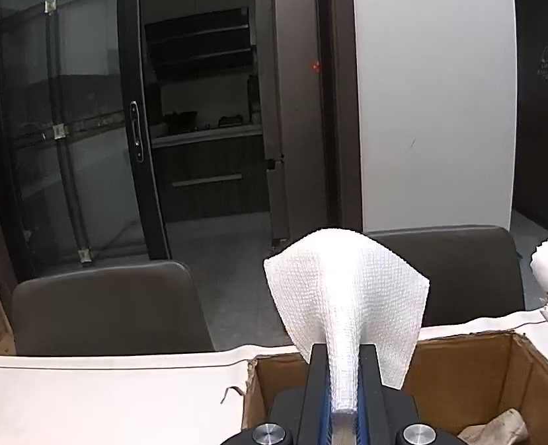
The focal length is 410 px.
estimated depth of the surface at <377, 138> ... 1.3 metres
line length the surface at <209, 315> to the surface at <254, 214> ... 1.4 metres
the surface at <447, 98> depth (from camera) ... 1.2 metres
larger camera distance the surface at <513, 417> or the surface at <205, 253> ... The surface at <205, 253>
